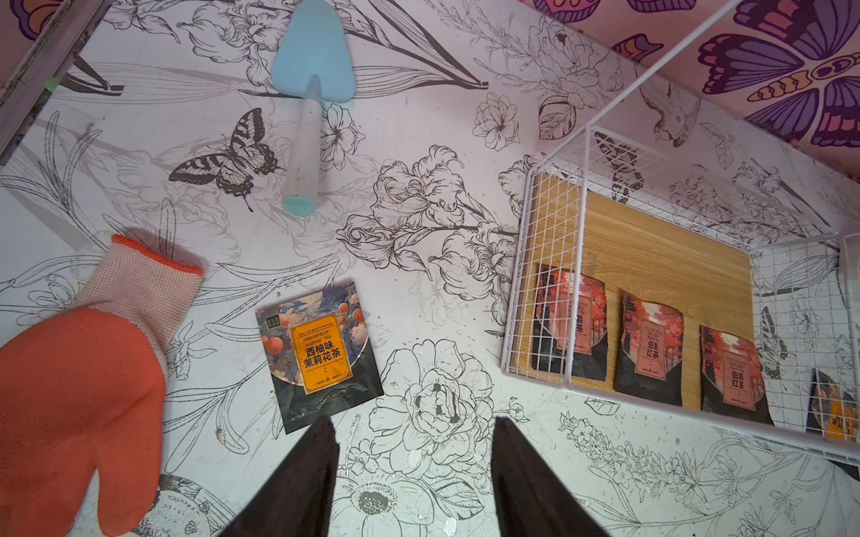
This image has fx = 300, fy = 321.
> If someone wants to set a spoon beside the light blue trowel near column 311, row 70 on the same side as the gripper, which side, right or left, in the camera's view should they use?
Right.
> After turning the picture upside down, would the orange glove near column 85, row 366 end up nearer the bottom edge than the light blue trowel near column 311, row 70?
No.
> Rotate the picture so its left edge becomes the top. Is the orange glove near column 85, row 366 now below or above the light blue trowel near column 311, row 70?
Above.
